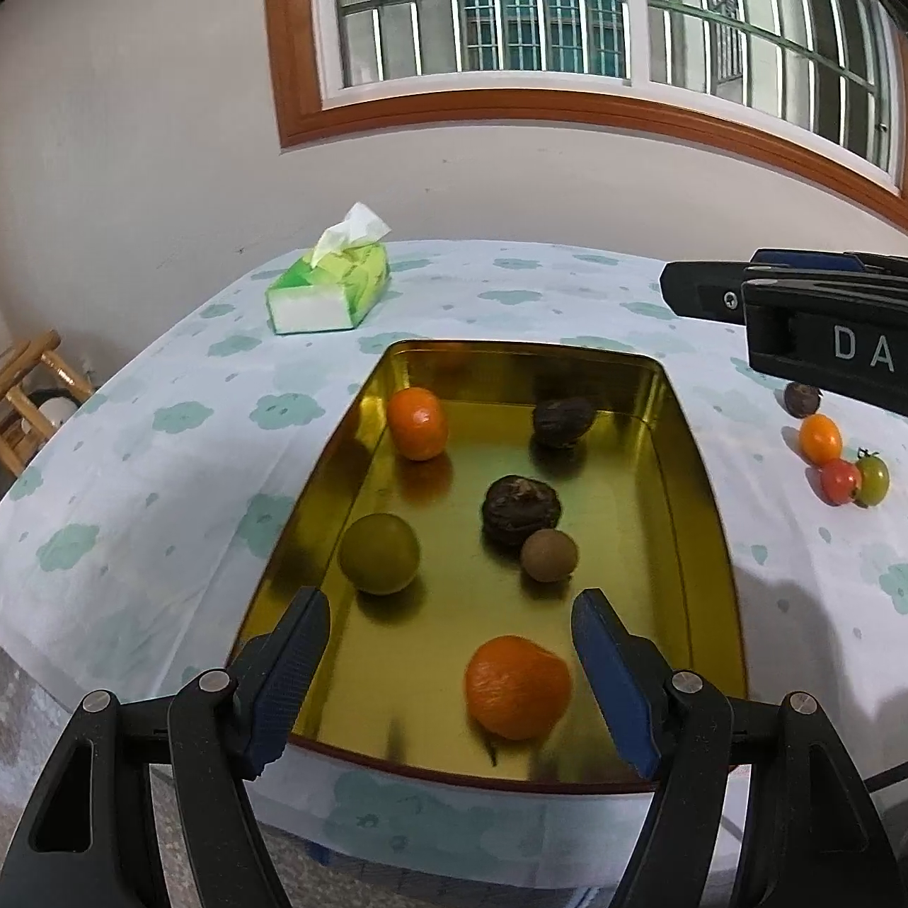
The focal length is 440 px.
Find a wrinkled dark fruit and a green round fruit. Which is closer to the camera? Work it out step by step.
Wrinkled dark fruit: at (521, 514), depth ~ 20.1 cm
Green round fruit: at (380, 554), depth ~ 18.0 cm
Depths: 18.0 < 20.1
Closer: green round fruit
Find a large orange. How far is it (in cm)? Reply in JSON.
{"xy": [518, 687], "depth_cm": 12.9}
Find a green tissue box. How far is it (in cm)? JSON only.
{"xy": [334, 291], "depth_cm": 37.8}
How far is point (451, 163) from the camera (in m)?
0.699
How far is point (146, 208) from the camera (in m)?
0.856
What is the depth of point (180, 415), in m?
0.324
